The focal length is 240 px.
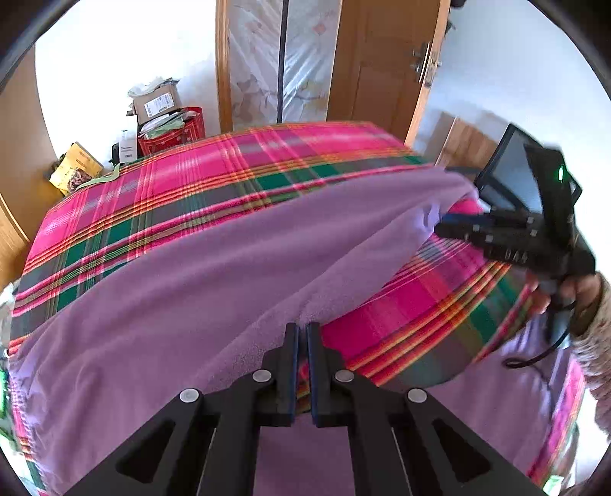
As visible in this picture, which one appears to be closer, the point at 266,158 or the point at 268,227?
the point at 268,227

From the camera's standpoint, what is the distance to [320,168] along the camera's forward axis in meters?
0.309

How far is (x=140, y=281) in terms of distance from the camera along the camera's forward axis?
0.525 ft

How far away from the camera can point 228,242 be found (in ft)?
0.647

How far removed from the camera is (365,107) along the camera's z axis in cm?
101.5

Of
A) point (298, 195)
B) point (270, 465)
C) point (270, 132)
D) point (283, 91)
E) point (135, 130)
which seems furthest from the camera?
point (283, 91)

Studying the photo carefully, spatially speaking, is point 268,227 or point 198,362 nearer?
point 198,362

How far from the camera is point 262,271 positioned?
185 mm

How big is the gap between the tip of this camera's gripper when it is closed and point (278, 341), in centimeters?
2.4

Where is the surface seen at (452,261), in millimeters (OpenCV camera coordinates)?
(168, -7, 225)

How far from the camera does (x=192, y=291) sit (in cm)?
16.7

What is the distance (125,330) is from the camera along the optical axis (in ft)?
0.460

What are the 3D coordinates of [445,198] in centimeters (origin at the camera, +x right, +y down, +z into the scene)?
(19.9, -9.8, 27.6)

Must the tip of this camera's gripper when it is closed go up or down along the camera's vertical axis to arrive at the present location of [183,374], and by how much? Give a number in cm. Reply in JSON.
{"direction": "down", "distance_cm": 3.9}

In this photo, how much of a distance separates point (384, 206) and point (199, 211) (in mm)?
212

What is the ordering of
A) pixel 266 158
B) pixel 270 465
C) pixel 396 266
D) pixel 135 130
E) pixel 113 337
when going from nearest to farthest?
pixel 270 465
pixel 113 337
pixel 396 266
pixel 266 158
pixel 135 130

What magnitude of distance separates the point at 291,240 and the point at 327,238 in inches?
1.33

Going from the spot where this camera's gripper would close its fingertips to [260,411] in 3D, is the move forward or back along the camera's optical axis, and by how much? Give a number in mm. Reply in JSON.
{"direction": "back", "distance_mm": 64}

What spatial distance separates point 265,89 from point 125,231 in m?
1.486

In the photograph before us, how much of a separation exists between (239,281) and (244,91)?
59.39 inches

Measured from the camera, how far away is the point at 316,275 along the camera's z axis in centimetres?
18.8

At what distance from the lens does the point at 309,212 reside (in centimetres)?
22.9

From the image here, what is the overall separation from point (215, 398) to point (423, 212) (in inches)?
10.39

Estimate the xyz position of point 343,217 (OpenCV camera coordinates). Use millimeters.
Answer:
(41, -51, 233)

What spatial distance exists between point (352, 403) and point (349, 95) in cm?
160.7

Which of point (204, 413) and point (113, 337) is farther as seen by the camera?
point (113, 337)

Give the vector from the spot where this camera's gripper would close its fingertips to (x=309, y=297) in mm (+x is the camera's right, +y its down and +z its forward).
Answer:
(4, -14, 34)
